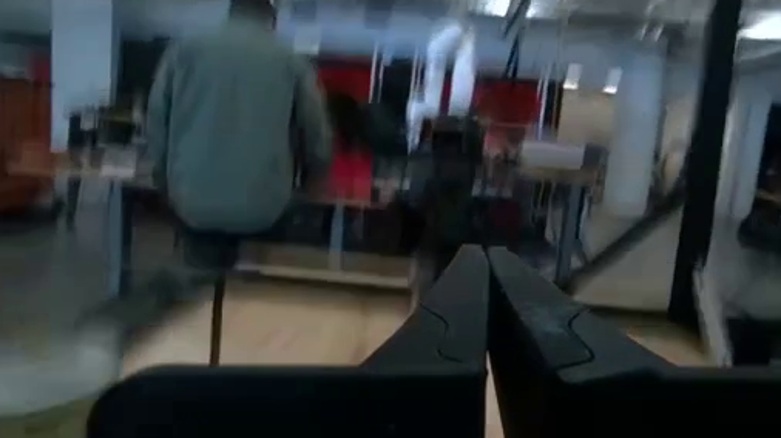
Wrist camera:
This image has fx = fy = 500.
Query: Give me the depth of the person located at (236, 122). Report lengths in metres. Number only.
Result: 1.84
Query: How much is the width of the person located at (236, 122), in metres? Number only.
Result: 0.72
